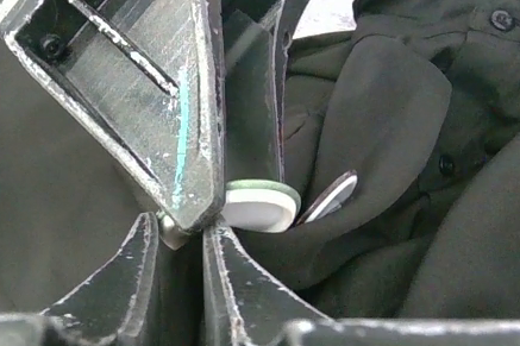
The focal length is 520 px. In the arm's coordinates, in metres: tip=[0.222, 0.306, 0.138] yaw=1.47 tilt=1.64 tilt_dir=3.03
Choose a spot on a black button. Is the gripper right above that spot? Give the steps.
Black button: at (501, 20)
Going straight down, the gripper lands at: (183, 223)
Offset right in the image ~ 0.161 m
Offset up in the image ~ 0.155 m
Image right, in the arm's axes = (cos(yaw), sin(yaw)) = (cos(1.47), sin(1.47)) = (0.101, 0.995)
Image up, in the arm's axes = (-sin(yaw), cos(yaw)) = (-0.995, 0.101)
Move = offset right * image right + offset up * image up = 0.161 * (0.101, 0.995) + 0.155 * (-0.995, 0.101) = (-0.138, 0.176) m
Target = tip + move = (0.222, 0.306) + (-0.138, 0.176) = (0.084, 0.482) m
Length of the move = sqrt((-0.138)**2 + 0.176**2) = 0.224 m
Lined up (within 0.02 m)? 0.224 >= 0.02, so no
